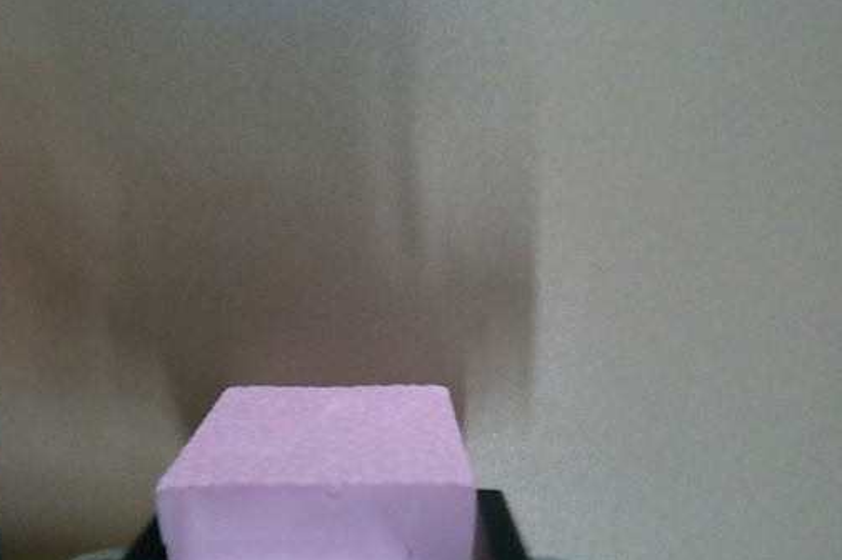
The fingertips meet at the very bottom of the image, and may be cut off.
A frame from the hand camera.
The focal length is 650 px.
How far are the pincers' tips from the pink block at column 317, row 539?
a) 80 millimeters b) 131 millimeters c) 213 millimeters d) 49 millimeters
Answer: d) 49 millimeters
